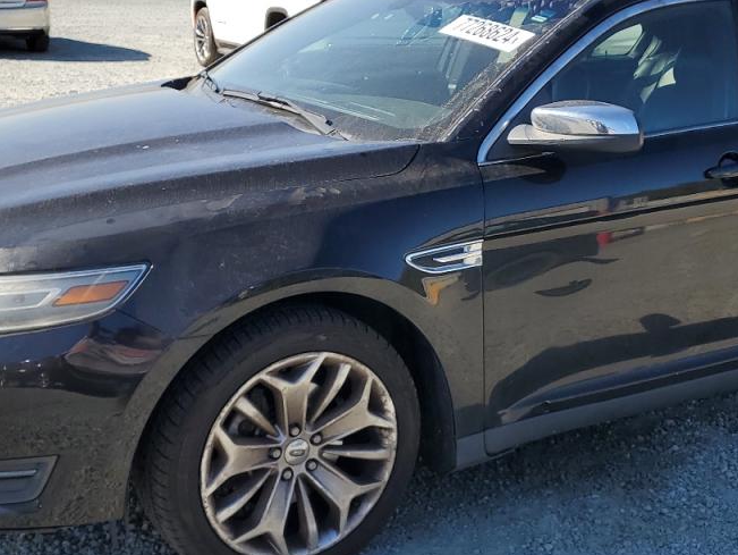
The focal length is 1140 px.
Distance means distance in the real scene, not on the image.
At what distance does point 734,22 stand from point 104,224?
2.26m

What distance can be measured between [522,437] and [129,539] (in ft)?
3.94

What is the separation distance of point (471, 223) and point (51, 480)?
129 cm

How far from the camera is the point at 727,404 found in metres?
4.46

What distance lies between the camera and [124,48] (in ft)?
55.8

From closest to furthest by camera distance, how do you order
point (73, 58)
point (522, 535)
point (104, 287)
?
point (104, 287)
point (522, 535)
point (73, 58)

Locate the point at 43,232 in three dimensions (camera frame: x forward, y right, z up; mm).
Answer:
(2829, -798, 112)

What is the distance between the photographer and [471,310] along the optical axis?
320 cm

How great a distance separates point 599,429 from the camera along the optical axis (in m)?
4.19

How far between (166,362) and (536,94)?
1.38 metres

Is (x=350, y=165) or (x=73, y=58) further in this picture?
(x=73, y=58)

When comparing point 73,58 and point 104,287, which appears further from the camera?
point 73,58

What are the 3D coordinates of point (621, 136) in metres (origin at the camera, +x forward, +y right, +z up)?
(3.17, 0.71, 0.40)

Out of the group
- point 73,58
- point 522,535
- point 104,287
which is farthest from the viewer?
point 73,58

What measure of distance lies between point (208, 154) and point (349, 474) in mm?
990

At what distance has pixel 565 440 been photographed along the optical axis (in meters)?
4.09

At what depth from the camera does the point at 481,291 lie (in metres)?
3.21

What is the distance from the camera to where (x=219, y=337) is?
2919 mm

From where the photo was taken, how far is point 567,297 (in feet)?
11.0

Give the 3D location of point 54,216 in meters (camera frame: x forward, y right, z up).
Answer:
(2.89, -0.79, 0.15)

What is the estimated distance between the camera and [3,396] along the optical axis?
8.90ft

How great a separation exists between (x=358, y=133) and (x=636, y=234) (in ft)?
2.96

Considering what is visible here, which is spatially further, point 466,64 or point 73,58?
point 73,58
